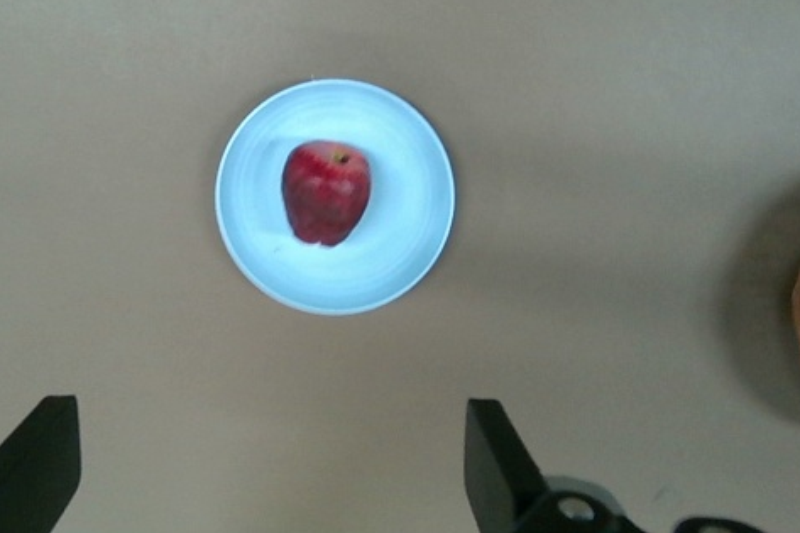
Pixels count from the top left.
**If the apple rested centered on top of the blue plate at pixel [405, 200], would it hide the blue plate at pixel [405, 200] from a camera looking straight down?**
No

**Comparing the apple with the blue plate at pixel [405, 200], is it an error to call the apple the smaller one?**
No

